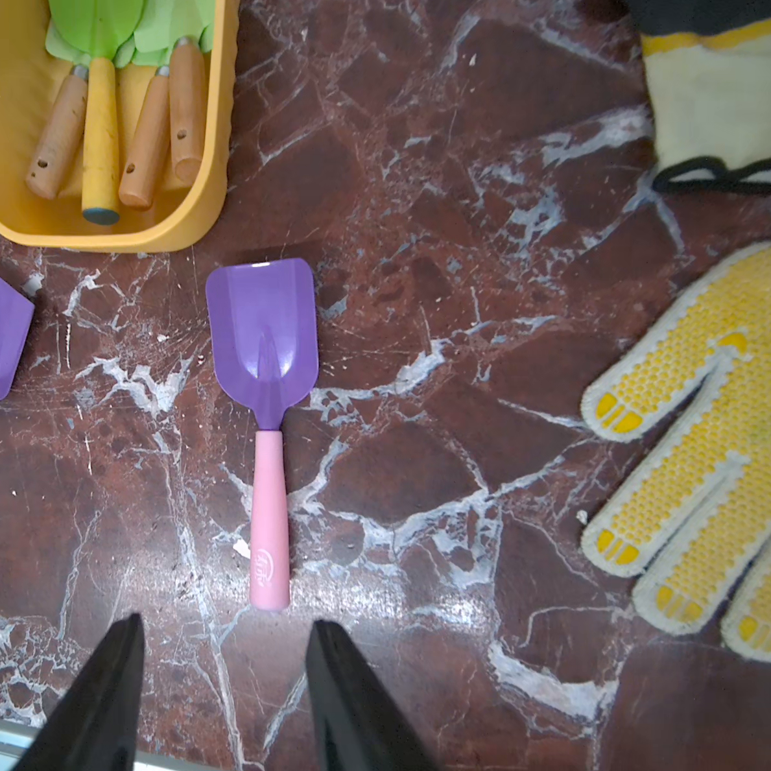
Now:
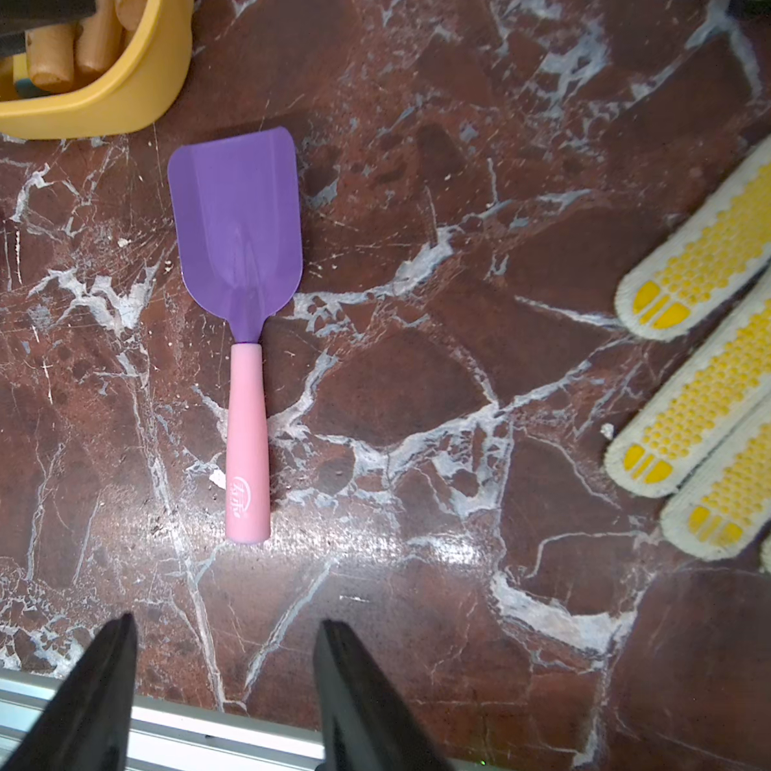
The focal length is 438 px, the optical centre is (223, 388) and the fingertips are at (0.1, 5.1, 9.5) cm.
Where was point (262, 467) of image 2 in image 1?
[282, 540]
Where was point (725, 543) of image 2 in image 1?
[688, 619]
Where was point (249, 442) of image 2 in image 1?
[272, 517]
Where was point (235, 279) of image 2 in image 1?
[259, 375]
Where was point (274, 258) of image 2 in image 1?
[294, 358]
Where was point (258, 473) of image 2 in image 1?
[279, 545]
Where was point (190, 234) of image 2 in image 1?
[223, 337]
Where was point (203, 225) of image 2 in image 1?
[234, 330]
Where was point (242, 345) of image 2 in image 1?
[265, 432]
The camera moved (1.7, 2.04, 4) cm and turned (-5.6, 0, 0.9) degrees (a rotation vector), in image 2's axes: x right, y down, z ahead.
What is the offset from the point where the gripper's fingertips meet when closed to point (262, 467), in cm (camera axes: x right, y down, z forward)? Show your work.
Same point in image 1: (282, 540)
Lens distortion: small, but non-square pixels can throw off triangulation
Depth by eye ≈ 24.0 cm
Right of the camera ≈ 2.2 cm
Down from the camera ≈ 4.0 cm
Offset = (right, down, depth) - fingertips = (2.2, 4.0, 24.0) - (0.1, 5.1, 9.5) = (2.1, -1.1, 14.5) cm
Between the fingers? no
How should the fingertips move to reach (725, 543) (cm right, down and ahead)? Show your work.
Same point in image 1: (688, 619)
Lens distortion: small
Corrected for the turn = (688, 619) rotated by (5.6, 0, -0.9) degrees = (671, 560)
Shift in x = 671 - 725 = -54 px
Pixels from centre = 671 - 223 = 448 px
Depth = (focal length × move right - pixels from centre × move ahead) / shift = (438 × 1.7 - 448 × 4) / (-54) = (744.6 - 1792) / (-54) = -1047.4 / (-54) = 19.4 cm
Right of the camera ≈ 22.4 cm
Down from the camera ≈ 6.4 cm
Offset = (right, down, depth) - fingertips = (22.4, 6.4, 19.4) - (0.1, 5.1, 9.5) = (22.3, 1.3, 9.9) cm
Between the fingers? no
